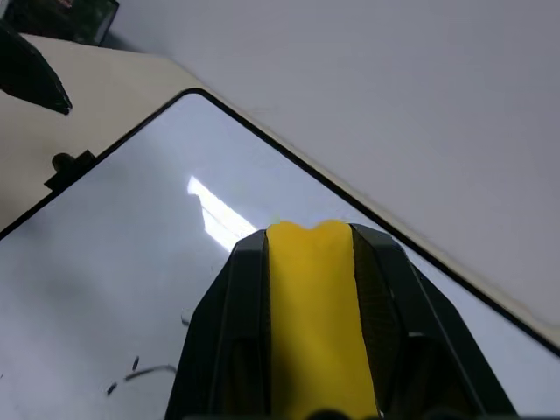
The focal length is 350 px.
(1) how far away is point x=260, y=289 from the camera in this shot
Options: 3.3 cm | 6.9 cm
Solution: 6.9 cm
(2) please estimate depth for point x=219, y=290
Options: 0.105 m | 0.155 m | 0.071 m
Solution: 0.071 m
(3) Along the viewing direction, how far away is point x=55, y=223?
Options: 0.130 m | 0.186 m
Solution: 0.186 m
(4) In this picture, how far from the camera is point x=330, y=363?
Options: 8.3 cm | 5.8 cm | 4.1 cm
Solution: 8.3 cm
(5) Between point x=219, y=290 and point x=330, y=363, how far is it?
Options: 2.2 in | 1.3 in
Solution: 1.3 in
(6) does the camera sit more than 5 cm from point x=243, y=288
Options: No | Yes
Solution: Yes
